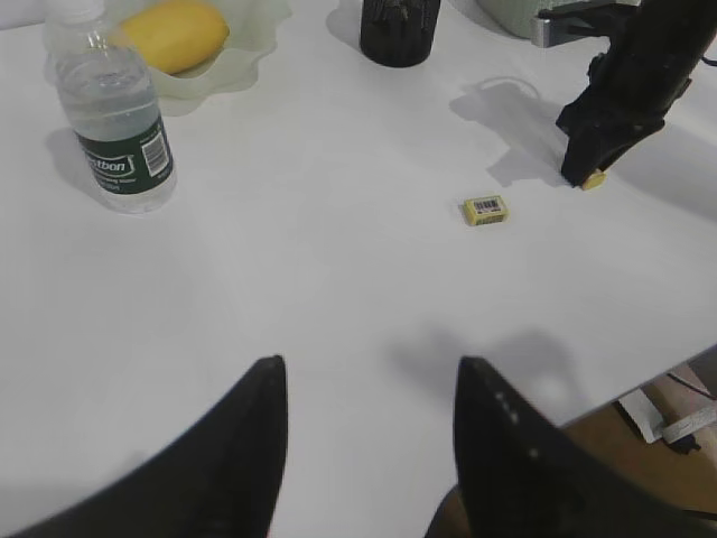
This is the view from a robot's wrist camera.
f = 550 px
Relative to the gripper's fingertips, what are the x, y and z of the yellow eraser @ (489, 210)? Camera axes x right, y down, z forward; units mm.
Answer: [103, -63, 326]
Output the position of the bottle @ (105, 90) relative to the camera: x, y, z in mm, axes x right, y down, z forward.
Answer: [-160, -100, 350]
